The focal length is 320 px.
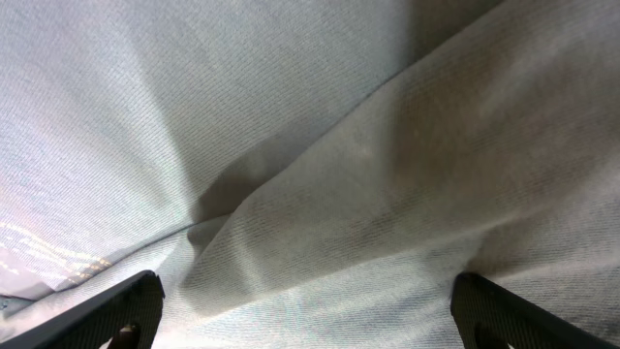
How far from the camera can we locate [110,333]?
7.1cm

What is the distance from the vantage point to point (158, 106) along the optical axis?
0.086 meters

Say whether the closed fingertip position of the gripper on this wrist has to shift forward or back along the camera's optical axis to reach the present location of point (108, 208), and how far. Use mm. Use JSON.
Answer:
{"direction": "forward", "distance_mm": 29}

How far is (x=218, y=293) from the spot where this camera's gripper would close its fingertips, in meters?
0.029

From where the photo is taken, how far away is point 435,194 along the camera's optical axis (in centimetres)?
7.7

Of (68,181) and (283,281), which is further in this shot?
(68,181)

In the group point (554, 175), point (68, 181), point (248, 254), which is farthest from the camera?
point (68, 181)

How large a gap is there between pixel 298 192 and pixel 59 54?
7.4 centimetres

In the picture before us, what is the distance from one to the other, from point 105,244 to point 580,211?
17.2cm

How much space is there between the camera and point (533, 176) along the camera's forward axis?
70 millimetres

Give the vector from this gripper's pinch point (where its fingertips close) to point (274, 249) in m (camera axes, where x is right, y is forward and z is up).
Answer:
(-0.009, -0.004, 0.013)

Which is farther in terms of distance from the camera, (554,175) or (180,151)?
(180,151)

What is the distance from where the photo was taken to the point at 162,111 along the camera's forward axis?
8.6 cm

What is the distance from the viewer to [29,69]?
0.089m

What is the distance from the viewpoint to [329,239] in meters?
0.087

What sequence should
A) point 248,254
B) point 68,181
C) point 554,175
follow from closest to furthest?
point 554,175
point 248,254
point 68,181

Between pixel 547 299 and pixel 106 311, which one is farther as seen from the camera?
pixel 547 299

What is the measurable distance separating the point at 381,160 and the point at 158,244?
101mm

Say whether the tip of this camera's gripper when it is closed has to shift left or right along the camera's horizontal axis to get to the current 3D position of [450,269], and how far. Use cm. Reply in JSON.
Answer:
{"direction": "right", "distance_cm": 4.3}

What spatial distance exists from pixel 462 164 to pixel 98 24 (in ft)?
0.304

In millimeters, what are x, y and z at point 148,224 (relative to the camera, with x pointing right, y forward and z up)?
(-62, 123, -20)

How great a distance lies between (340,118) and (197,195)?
0.058 m

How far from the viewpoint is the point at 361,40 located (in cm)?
6.2

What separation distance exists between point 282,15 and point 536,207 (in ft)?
0.241

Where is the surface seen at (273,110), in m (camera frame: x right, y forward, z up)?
(-0.008, 0.077, 0.016)

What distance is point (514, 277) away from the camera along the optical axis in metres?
0.089

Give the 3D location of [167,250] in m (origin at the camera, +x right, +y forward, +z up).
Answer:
(-0.057, 0.126, -0.031)
